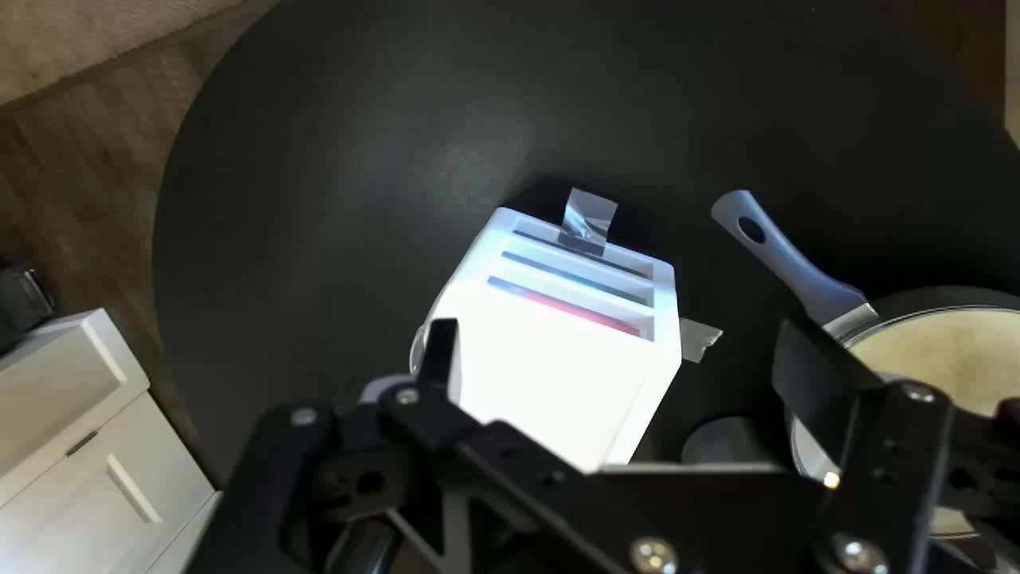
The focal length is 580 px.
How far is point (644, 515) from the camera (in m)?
0.078
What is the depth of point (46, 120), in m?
1.502
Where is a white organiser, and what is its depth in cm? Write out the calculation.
Position in the image: (564, 313)
Endpoints: (448, 281), (668, 387)
Apparent size = sqrt((668 - 448)^2 + (387 - 281)^2) = 244 px
Physical size: about 19.2 cm
Depth = focal length * physical size / apparent size = 580 * 19.2 / 244 = 45.6 cm
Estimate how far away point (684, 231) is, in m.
0.578
